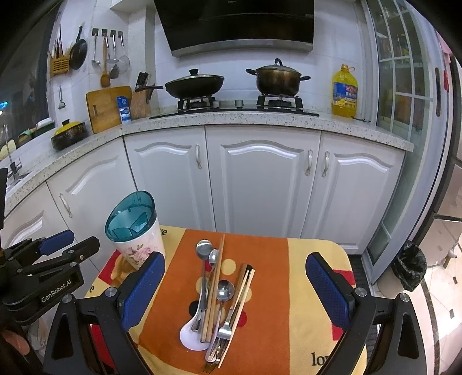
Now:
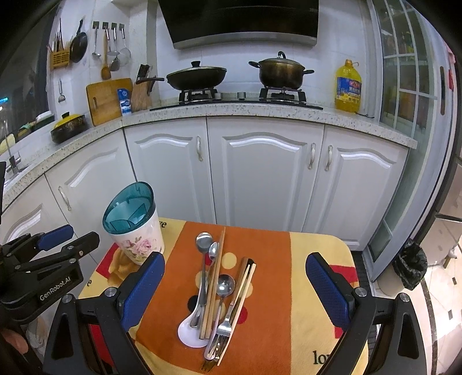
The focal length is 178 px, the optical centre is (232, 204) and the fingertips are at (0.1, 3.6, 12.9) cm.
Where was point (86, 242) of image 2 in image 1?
[86, 246]
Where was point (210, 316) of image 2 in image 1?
[210, 320]
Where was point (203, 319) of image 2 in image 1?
[203, 323]
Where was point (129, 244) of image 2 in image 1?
[131, 251]
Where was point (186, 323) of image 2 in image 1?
[187, 327]
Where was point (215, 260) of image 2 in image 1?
[215, 266]
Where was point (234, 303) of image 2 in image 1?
[234, 307]
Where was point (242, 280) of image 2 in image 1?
[242, 285]
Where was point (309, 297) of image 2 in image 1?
[307, 300]
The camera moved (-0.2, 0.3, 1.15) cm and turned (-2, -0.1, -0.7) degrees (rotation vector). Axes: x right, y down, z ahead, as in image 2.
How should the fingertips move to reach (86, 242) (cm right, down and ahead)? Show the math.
In image 1: (86, 246)
Lens distortion: too large to triangulate
Estimated depth ≈ 13.1 cm
Right of the camera ≈ -14.6 cm
Down from the camera ≈ 3.8 cm
From the fingertips = (right, down, depth) - fingertips = (-14.6, 3.8, 13.1) - (0.1, 3.6, 12.9) = (-14.7, 0.2, 0.2) cm
Between the fingers? no
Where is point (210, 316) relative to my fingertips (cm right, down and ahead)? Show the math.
In image 1: (210, 320)
Lens distortion: too large to triangulate
Estimated depth ≈ 24.6 cm
Right of the camera ≈ -3.6 cm
Down from the camera ≈ 18.2 cm
From the fingertips = (right, down, depth) - fingertips = (-3.6, 18.2, 24.6) - (0.1, 3.6, 12.9) = (-3.7, 14.6, 11.7) cm
Between the fingers? no
